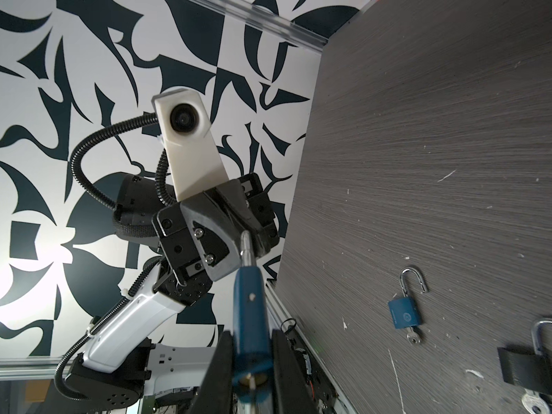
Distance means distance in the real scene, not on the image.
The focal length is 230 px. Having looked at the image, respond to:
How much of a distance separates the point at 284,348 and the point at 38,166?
77.3 centimetres

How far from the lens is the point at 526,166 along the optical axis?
0.264 metres

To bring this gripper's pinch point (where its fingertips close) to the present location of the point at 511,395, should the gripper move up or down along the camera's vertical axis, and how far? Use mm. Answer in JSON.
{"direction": "down", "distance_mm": 118}

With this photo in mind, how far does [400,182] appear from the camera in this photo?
0.394 m

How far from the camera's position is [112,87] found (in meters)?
0.571

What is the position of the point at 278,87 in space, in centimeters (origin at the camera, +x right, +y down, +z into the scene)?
(0.2, -35.0, 73.8)

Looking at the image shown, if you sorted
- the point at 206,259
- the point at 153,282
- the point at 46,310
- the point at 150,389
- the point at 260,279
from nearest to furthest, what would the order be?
the point at 260,279 → the point at 206,259 → the point at 153,282 → the point at 150,389 → the point at 46,310

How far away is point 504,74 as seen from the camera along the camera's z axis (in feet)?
0.968

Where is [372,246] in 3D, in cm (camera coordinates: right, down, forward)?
(16.5, 6.6, 42.6)

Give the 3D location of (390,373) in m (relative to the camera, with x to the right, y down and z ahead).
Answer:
(0.167, 0.230, 0.358)

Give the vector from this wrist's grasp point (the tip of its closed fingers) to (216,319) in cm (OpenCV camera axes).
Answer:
(-19.8, 31.3, 68.6)

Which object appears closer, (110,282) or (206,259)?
(206,259)

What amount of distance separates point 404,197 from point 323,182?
0.229m

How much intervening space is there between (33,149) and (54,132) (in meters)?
0.063

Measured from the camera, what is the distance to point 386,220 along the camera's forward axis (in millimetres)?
407

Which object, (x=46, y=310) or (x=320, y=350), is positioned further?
(x=46, y=310)

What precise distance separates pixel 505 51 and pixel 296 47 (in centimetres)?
57.1

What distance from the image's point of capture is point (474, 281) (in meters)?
0.286

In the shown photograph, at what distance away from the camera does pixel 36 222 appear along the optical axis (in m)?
0.544

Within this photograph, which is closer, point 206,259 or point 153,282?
point 206,259

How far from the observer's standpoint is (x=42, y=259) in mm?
559

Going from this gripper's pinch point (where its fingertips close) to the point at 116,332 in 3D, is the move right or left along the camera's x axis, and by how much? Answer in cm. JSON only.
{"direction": "left", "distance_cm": 21.5}

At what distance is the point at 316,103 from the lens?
2.252 ft

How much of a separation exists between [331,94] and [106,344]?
67.7 cm

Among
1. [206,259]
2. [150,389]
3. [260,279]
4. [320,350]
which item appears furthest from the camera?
[320,350]

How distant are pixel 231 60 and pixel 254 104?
0.421 ft

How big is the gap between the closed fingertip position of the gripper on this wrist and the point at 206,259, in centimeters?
9.2
